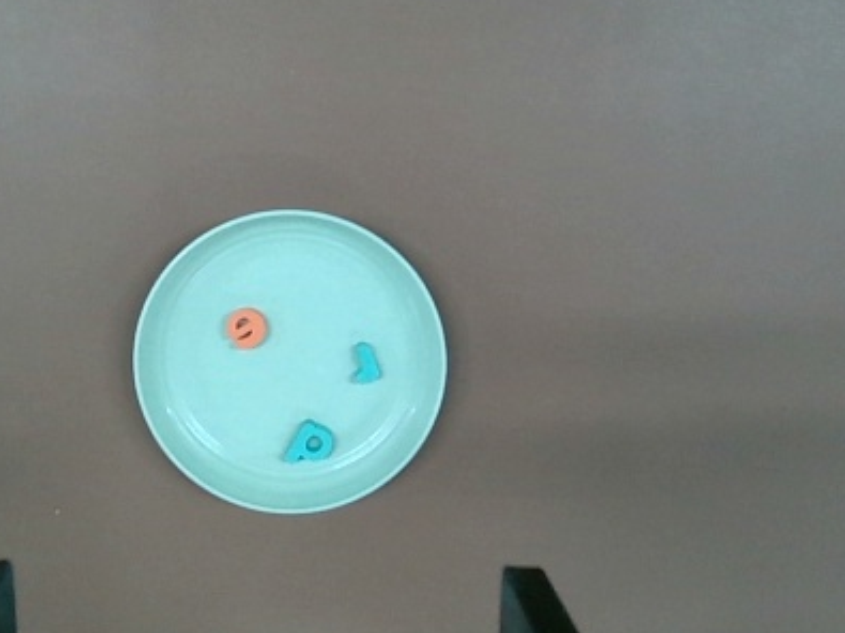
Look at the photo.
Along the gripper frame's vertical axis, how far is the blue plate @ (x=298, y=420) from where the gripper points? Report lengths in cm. down 7.5
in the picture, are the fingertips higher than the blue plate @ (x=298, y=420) no
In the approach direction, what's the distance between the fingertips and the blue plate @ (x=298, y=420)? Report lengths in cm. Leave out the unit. 38.0
